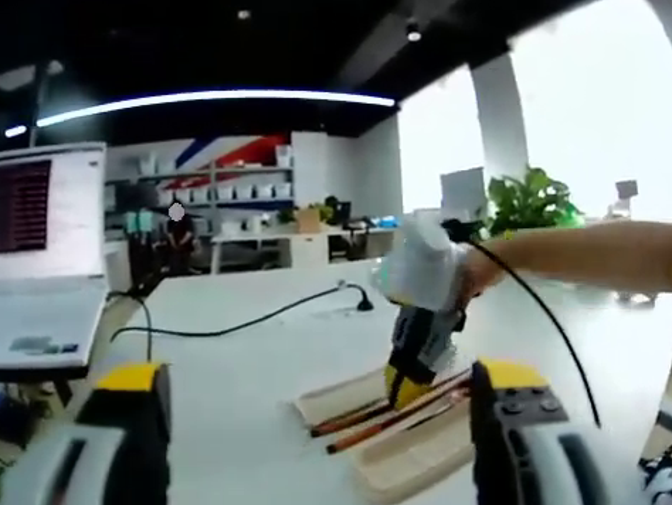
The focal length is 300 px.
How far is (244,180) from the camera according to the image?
483.5cm

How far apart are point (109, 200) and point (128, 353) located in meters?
4.072

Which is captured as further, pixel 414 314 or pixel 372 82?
pixel 372 82

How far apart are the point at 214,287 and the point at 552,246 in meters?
0.895

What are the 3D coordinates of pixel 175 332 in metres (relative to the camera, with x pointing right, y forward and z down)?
(-0.303, 0.492, 0.157)

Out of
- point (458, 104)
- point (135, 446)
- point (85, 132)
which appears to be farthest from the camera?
point (85, 132)

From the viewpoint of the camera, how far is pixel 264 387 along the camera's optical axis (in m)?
0.348

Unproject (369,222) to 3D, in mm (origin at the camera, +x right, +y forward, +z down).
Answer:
(394, 3482, -357)

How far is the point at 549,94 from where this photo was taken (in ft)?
6.241

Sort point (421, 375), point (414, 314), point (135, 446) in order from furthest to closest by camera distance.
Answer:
point (414, 314), point (421, 375), point (135, 446)

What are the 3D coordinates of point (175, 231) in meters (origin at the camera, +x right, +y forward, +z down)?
(-2.352, 3.897, -0.279)

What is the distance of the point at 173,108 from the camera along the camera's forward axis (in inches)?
151.22

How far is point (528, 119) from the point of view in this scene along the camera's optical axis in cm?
220.2

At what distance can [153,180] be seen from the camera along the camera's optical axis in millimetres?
4250

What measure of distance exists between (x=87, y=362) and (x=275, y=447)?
0.191 meters

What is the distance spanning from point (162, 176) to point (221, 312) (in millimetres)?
4712

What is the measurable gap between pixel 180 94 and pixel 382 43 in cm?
242.6

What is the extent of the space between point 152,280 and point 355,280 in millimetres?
3560

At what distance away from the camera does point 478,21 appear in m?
2.002

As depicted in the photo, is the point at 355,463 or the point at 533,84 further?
the point at 533,84

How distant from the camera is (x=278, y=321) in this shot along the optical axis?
59.7 cm

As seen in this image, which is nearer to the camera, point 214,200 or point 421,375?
point 421,375

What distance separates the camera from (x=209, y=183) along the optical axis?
4612mm
